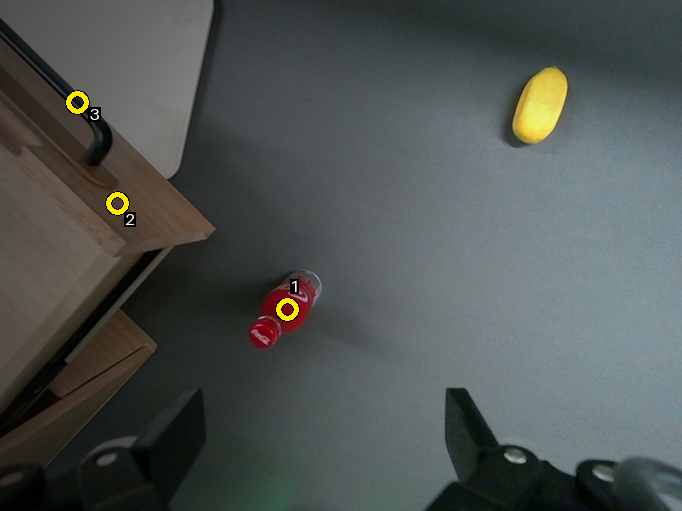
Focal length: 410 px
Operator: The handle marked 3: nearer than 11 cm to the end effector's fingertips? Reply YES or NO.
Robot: NO
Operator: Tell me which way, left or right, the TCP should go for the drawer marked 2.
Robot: Should be left.
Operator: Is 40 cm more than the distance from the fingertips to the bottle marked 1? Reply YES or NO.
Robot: YES
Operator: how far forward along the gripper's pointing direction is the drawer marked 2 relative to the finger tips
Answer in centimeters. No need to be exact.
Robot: About 13 cm along the axis.
